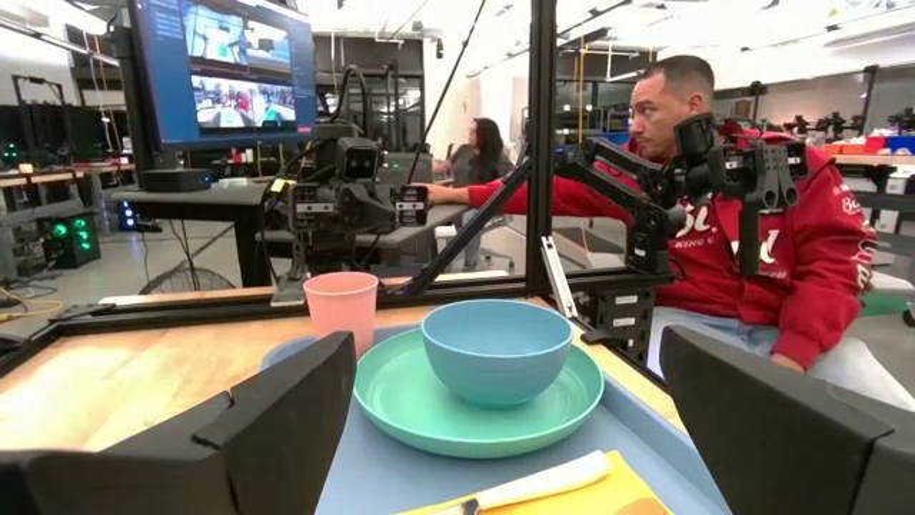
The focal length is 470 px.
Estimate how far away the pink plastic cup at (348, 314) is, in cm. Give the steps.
Real size ≈ 7.2 cm
Endpoints: (309, 314), (375, 314)
Size in the image = 375 - 309 = 66 px
Depth = focal length · real size / size in the image = 470 · 7.2 / 66 = 51.3 cm
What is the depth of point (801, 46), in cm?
463.0
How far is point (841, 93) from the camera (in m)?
4.437
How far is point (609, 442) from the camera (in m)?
0.411
